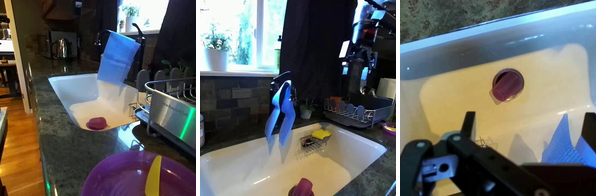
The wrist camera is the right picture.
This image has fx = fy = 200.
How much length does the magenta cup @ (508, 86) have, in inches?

4.1 inches

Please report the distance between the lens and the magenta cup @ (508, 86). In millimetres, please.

656 millimetres

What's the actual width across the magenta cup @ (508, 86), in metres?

0.073 metres

